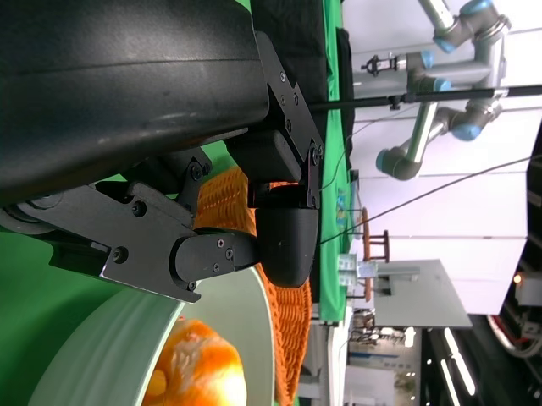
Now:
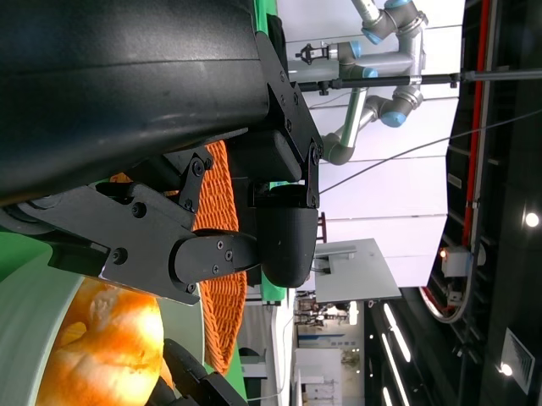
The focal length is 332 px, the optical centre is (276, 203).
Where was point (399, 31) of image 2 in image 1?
[476, 38]
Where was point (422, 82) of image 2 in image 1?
[507, 94]
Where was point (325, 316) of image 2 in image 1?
[380, 336]
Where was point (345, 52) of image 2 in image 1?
[414, 62]
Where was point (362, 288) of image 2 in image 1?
[425, 313]
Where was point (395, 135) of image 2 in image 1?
[469, 150]
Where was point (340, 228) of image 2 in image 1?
[404, 248]
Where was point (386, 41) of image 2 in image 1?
[461, 48]
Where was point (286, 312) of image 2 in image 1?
[342, 332]
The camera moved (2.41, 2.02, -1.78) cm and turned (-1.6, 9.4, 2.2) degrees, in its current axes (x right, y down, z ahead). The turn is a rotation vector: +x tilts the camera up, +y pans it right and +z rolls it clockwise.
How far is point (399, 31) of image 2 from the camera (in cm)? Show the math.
Same point in image 1: (476, 38)
Lens distortion: small
Corrected for the turn = (476, 38) rotated by (1.6, -9.4, -2.2) degrees = (404, 34)
Disparity in x = 404 − 399 = 5 px, too small to triangulate
Depth by eye ≈ 148.3 cm
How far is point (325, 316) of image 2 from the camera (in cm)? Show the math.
Same point in image 1: (380, 336)
Lens distortion: small
Corrected for the turn = (380, 336) rotated by (1.6, -9.4, -2.2) degrees = (326, 318)
Disparity in y = 318 − 316 = 2 px, too small to triangulate
Depth by eye ≈ 539.2 cm
